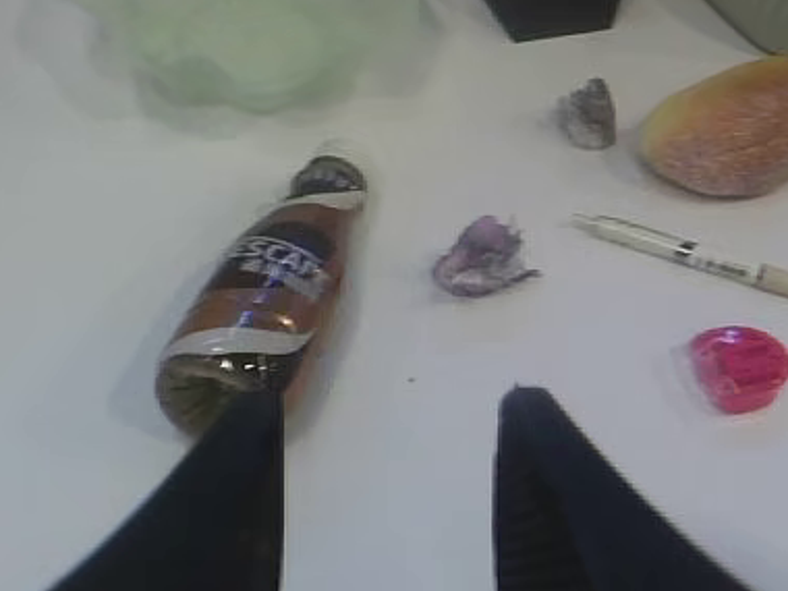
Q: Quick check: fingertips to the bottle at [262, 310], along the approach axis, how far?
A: About 259 millimeters.
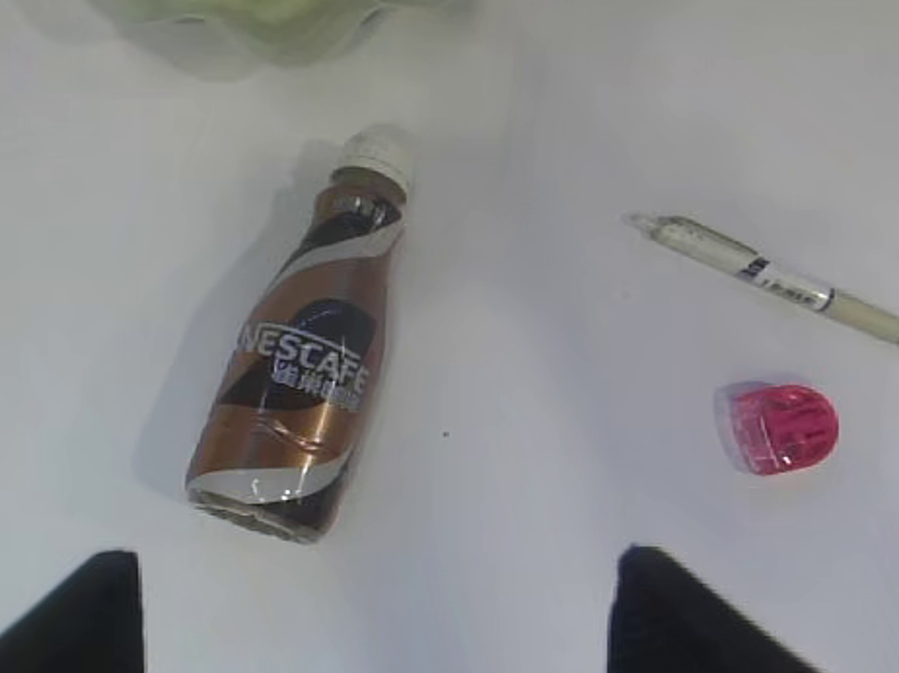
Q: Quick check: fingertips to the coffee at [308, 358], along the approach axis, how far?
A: About 226 millimeters.
